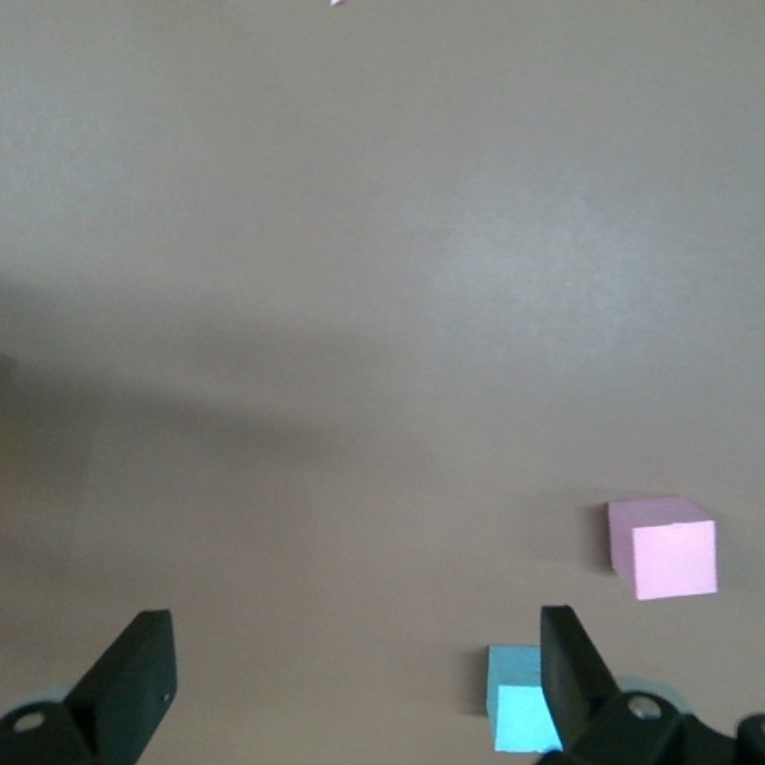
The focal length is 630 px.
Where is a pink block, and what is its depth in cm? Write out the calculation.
Location: (662, 538)
Edge pixels: (613, 552), (716, 543)
Span in the image = √((716 − 613)² + (552 − 543)²) = 103 px
True span ≈ 7.6 cm
Depth = focal length × true span ÷ span in the image = 630 × 7.6 ÷ 103 = 46.5 cm
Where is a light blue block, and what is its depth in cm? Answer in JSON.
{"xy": [516, 704], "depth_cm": 48.4}
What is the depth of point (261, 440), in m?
0.512
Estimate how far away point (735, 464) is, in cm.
51.3
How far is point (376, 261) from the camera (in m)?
0.490
